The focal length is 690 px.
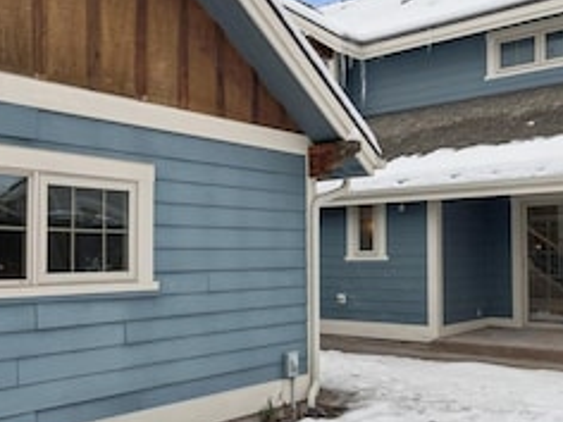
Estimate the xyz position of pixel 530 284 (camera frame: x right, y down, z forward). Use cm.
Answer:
(427, 127, 1166)

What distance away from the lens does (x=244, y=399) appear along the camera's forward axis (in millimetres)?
6233

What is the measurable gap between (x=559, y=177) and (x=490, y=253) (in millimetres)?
3332

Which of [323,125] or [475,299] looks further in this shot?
[475,299]

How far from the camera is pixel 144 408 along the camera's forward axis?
535cm

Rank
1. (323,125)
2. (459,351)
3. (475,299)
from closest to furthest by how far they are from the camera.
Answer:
(323,125)
(459,351)
(475,299)

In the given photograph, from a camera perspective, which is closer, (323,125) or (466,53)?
(323,125)

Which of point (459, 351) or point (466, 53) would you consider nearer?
point (459, 351)

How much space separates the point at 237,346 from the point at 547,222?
7170 millimetres

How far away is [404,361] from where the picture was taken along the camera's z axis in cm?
946

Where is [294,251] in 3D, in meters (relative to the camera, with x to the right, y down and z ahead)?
(0.14, 0.41, 6.86)

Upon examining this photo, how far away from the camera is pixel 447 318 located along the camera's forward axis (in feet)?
36.1

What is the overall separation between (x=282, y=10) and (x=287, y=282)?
2546 millimetres

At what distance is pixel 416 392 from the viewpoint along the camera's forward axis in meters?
7.63

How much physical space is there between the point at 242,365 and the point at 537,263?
7091mm

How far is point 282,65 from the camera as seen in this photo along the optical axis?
6.25 m

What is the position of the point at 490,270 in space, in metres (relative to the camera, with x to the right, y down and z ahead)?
(3.67, 1.06, 11.98)

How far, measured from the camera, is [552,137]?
9.92m

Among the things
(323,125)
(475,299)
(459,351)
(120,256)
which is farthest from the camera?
(475,299)

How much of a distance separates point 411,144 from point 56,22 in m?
7.92

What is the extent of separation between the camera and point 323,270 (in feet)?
40.5

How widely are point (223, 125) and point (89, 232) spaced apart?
5.20 ft

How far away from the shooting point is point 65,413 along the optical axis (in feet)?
15.8
